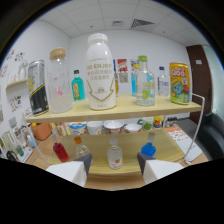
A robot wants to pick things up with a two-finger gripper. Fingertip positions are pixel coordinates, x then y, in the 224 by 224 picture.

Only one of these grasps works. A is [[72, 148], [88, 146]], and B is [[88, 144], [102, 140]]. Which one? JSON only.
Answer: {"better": "A", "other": "misses"}

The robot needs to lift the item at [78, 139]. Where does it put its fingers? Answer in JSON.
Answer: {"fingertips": [[73, 149], [87, 145]]}

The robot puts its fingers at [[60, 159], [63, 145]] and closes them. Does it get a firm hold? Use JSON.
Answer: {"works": true}

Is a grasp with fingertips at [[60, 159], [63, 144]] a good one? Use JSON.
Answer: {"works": true}

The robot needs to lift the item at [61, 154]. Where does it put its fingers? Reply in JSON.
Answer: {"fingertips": [[50, 152], [70, 150]]}

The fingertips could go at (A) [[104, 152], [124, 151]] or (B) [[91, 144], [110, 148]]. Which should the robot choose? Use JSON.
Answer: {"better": "A", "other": "finger_hits_object"}

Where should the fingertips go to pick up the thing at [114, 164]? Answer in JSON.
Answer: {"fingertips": [[101, 150], [126, 147]]}

